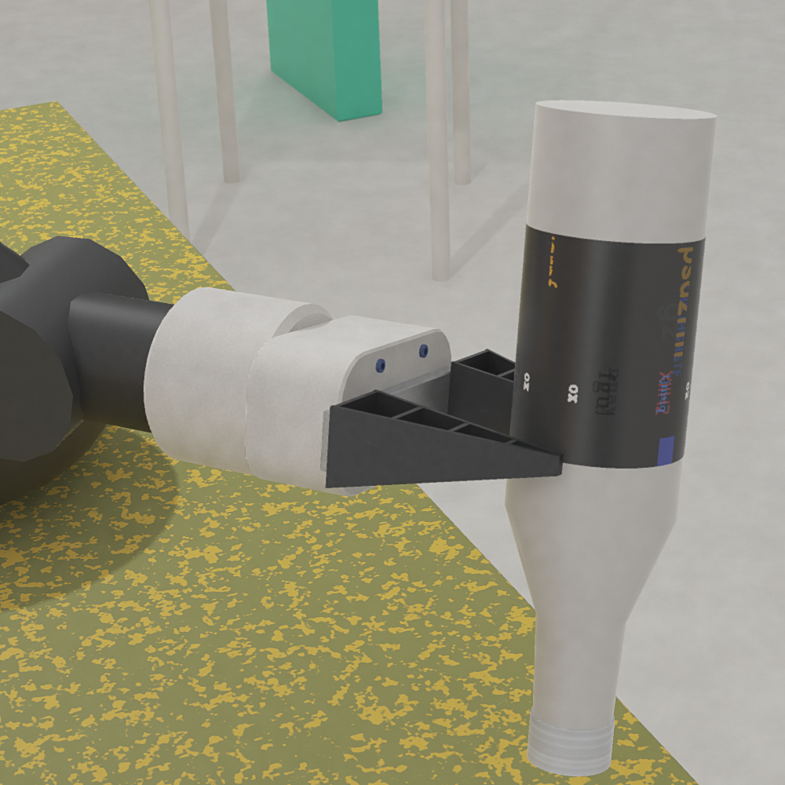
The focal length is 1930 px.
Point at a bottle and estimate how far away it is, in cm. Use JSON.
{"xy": [602, 392], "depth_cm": 63.0}
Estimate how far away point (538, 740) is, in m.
0.680
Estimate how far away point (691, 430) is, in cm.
236.0
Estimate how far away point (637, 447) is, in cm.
63.5
